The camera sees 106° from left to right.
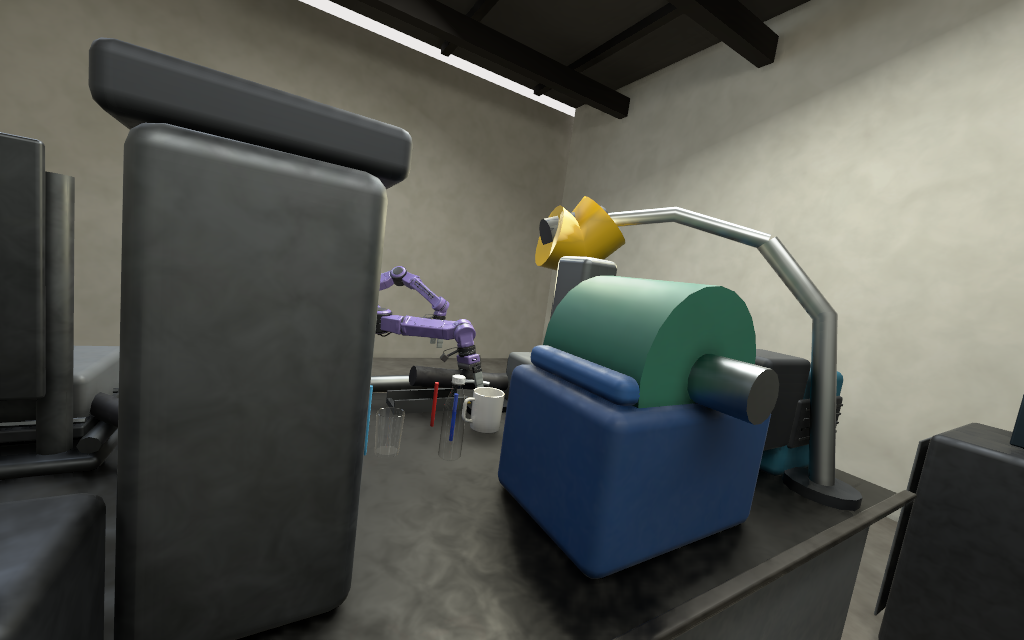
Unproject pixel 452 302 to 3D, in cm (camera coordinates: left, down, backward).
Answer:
(87.8, -25.8, -574.2)

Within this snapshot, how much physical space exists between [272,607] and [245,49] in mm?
5439

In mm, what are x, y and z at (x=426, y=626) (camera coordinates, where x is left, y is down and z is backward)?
(119, 427, -542)

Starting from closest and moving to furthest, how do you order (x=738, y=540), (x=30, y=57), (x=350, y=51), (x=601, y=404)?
(x=601, y=404), (x=738, y=540), (x=30, y=57), (x=350, y=51)

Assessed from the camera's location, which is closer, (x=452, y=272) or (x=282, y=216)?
(x=282, y=216)

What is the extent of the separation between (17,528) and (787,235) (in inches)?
170.00

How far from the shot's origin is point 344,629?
1.710ft

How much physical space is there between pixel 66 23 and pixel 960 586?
7007 millimetres

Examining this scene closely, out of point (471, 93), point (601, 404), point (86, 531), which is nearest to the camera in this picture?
point (86, 531)

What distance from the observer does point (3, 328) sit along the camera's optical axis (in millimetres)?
688

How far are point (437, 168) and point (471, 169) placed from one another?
509 mm

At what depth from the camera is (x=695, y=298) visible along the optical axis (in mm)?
701

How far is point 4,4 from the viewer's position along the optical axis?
326.8 centimetres

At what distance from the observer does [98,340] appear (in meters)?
3.90

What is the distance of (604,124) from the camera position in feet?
18.07

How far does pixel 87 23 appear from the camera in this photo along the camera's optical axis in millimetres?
3516

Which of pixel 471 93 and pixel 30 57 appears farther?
pixel 471 93

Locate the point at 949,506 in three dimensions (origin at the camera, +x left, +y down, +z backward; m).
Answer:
(-1.693, 0.722, -1.506)

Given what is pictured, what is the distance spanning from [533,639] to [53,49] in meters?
5.76

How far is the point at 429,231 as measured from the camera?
17.703 ft

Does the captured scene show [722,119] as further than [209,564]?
Yes

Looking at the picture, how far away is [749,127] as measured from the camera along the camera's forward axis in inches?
148.57

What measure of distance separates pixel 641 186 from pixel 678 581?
4881 mm
